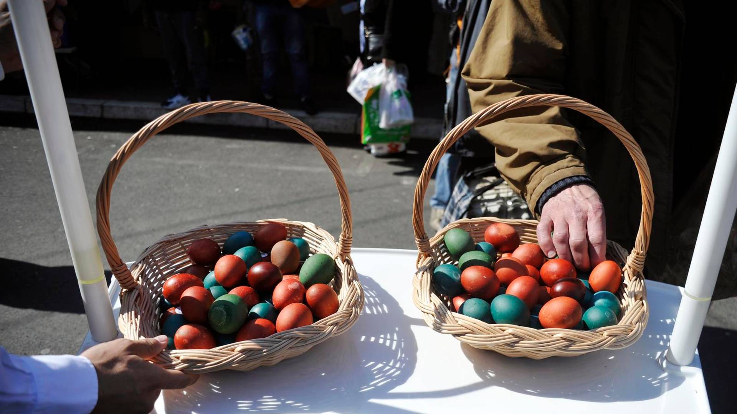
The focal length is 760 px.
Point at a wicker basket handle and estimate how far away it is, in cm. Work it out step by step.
Position in the image: (197, 112)
Edges: (97, 189), (329, 150)
Size in pixels = sqrt((329 - 97)^2 + (189 - 150)^2) = 235 px
Real size ≈ 32.9 cm
Distance = focal length * real size / size in pixels = 760 * 32.9 / 235 = 106.4 cm
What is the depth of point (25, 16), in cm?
88.3
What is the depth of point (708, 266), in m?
0.959
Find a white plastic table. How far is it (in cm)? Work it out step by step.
Position in the image: (445, 367)
Edges: (83, 345), (697, 367)
Size in pixels = sqrt((697 - 83)^2 + (367 - 345)^2) = 614 px
Real size ≈ 84.0 cm
Distance = focal length * real size / size in pixels = 760 * 84.0 / 614 = 104.0 cm
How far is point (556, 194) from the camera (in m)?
1.174
